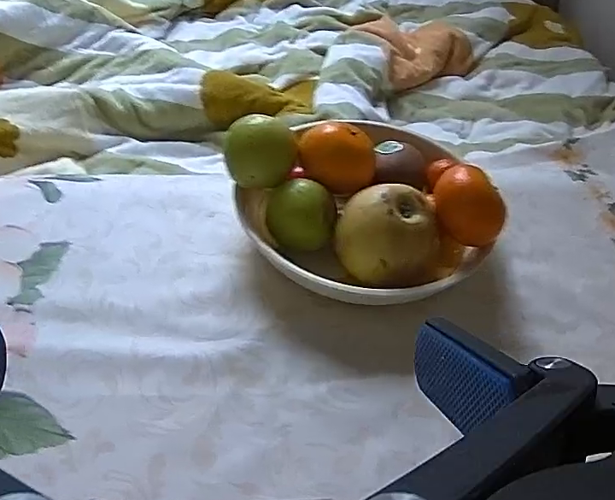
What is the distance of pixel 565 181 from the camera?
1.789ft

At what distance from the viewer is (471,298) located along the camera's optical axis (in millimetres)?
436

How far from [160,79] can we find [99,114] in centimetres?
10.4

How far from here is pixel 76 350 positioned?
375mm

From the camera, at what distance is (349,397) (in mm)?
373

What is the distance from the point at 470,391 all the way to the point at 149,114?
785 millimetres

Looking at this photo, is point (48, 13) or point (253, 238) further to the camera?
point (48, 13)

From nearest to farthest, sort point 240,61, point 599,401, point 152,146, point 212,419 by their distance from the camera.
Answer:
point 599,401, point 212,419, point 152,146, point 240,61

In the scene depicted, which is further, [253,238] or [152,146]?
[152,146]

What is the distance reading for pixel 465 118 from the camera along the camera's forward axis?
95.3 cm

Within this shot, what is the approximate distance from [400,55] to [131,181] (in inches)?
25.09

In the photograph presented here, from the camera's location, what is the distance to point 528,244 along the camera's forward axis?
0.480 metres

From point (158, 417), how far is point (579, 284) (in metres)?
0.314

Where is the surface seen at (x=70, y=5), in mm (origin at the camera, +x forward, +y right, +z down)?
(958, -391, -407)

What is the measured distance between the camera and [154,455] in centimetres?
33.2

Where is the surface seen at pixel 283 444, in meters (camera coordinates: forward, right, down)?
(0.347, -0.011, 0.109)

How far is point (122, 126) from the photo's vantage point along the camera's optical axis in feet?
2.724

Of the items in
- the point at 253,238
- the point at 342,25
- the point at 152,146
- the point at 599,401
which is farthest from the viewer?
the point at 342,25

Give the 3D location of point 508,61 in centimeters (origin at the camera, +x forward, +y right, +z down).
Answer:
(104.4, 36.0, -31.8)

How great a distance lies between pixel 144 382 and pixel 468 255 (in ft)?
0.746

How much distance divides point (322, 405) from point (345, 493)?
58 millimetres

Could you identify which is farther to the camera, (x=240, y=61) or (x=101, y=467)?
(x=240, y=61)

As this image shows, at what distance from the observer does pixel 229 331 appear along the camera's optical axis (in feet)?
1.313
